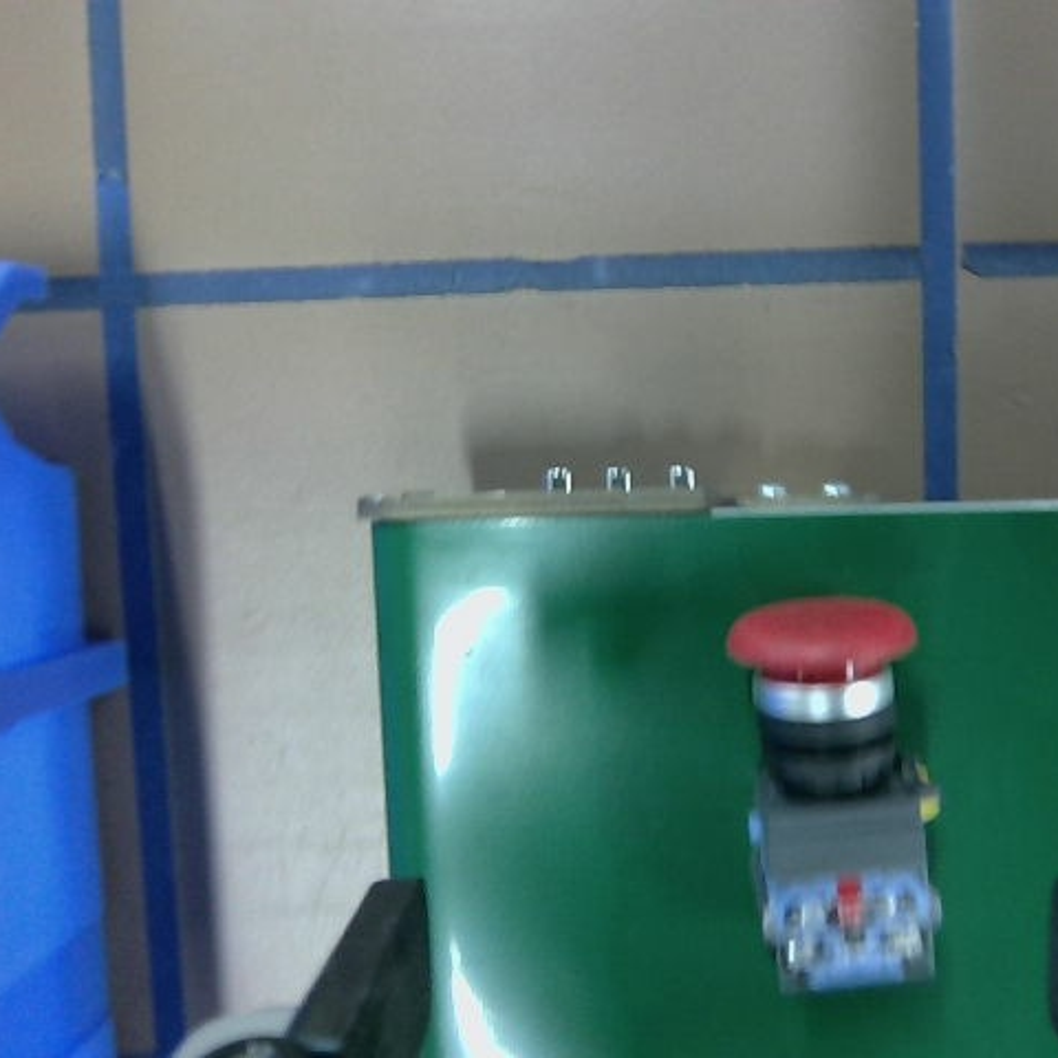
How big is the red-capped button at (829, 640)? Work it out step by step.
True size ≈ 4.3 cm
Endpoints: (728, 640), (915, 640)
Apparent size = 915 − 728 = 187 px
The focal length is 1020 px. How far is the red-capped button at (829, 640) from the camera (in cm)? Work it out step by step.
Depth = focal length × true size ÷ apparent size = 1020 × 4.3 ÷ 187 = 23.5 cm
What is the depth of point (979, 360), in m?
0.30
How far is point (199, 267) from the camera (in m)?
0.30
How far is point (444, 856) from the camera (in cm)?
23.8
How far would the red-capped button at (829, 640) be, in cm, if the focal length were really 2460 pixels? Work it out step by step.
Depth = focal length × true size ÷ apparent size = 2460 × 4.3 ÷ 187 = 56.6 cm
